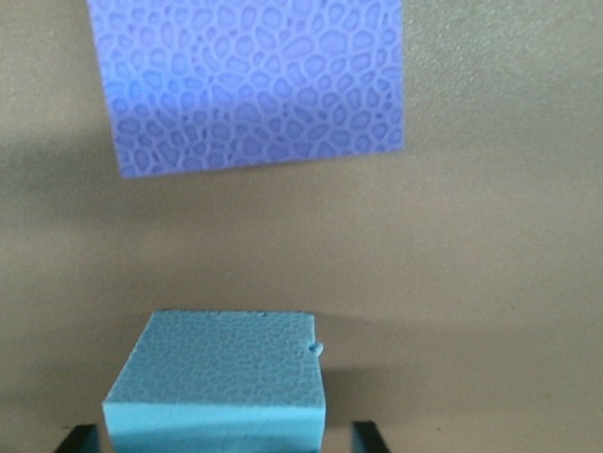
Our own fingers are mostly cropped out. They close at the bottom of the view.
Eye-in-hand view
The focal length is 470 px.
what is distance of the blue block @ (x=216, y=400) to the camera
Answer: 4.9 in
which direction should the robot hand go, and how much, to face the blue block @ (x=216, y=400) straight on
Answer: 0.0 in to the left, 1.2 in up
